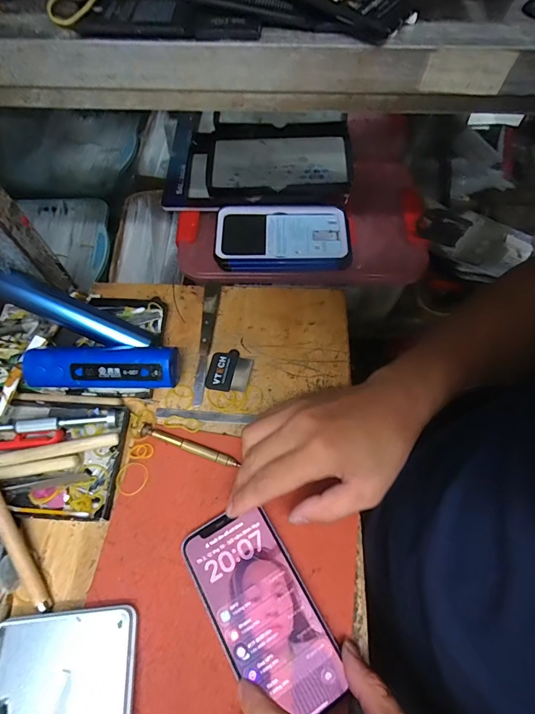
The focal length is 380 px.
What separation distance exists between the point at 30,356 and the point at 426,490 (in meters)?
0.360

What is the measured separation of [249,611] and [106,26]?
386mm

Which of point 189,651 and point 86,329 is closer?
point 189,651

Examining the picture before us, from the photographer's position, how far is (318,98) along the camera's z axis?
0.241 meters

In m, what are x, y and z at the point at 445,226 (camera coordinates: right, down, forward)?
(0.222, -0.162, 0.472)

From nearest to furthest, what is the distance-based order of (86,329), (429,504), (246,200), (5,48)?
(5,48), (429,504), (86,329), (246,200)

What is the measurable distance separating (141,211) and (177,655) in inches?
21.03

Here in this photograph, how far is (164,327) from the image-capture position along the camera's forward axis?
0.400 meters

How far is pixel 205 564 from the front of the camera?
11.58 inches

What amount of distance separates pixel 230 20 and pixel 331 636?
40.5 centimetres

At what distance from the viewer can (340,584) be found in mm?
299

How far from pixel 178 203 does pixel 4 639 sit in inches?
18.15

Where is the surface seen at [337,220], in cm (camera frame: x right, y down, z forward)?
(8.8, -17.0, 47.3)

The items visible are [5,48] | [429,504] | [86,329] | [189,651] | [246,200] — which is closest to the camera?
[5,48]

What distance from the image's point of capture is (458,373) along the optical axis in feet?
0.999

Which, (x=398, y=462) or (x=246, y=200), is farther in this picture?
(x=246, y=200)

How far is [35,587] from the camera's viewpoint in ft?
0.959

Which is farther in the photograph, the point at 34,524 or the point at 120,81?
the point at 34,524

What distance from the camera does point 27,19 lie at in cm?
22.4

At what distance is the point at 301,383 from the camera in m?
0.373

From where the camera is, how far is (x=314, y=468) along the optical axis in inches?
10.20

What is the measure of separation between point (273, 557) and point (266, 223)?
37.2 cm

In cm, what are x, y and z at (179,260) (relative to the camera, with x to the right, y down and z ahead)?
(-11.0, -12.0, 47.4)
